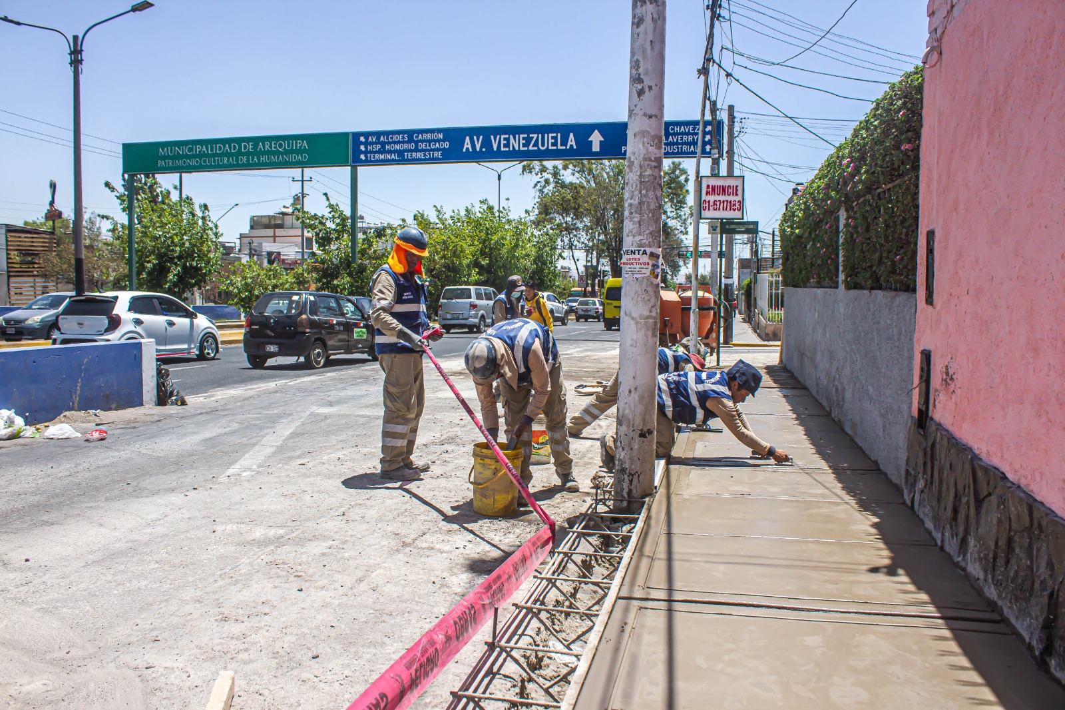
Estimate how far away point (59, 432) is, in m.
7.898
